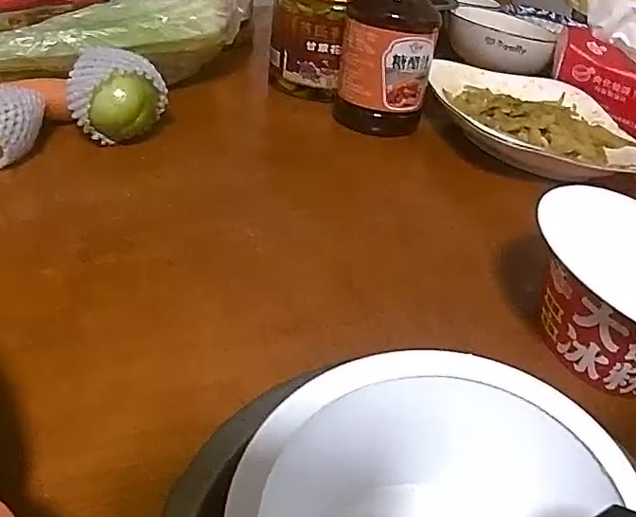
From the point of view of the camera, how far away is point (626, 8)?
45.8cm

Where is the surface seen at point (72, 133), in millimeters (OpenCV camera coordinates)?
(-168, -97, 379)

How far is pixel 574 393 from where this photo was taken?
0.228 metres

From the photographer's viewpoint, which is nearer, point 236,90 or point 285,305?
point 285,305

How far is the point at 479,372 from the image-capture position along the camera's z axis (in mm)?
154

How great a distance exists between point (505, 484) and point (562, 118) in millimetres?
375

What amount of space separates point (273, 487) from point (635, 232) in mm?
230

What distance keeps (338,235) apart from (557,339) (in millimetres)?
120

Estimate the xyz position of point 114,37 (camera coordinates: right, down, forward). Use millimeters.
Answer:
(-138, -165, 376)

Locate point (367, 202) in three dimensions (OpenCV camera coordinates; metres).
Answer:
(0.027, -0.032, 0.328)

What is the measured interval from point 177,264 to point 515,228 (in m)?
0.190

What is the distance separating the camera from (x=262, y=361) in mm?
224

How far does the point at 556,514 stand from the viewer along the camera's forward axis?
13.6 centimetres

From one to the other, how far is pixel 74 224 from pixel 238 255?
0.093 m

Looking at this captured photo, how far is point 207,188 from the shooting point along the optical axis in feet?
1.066

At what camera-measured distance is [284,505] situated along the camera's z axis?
0.127 m

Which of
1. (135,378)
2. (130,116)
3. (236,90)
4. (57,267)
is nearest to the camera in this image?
(135,378)

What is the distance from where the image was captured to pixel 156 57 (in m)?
0.402

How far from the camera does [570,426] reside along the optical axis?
14.3 cm

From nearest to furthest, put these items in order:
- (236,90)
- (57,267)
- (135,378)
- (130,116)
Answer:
(135,378), (57,267), (130,116), (236,90)

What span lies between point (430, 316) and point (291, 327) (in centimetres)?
6.3

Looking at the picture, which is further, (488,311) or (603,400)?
(488,311)

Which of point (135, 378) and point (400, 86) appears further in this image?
point (400, 86)
